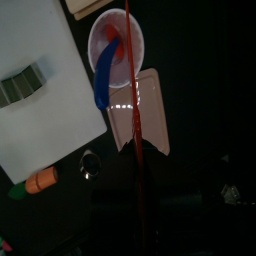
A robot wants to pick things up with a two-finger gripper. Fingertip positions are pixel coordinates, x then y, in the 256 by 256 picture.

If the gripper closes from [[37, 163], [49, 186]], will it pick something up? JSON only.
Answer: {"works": true}

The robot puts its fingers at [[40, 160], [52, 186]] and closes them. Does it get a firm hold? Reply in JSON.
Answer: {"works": true}

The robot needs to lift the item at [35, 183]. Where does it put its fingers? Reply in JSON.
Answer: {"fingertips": [[32, 162], [47, 189]]}

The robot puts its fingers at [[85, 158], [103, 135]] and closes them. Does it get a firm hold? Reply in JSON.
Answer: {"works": false, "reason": "finger_hits_object"}

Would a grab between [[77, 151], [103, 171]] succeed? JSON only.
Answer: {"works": true}

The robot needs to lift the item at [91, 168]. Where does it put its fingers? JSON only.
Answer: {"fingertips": [[76, 153], [101, 171]]}

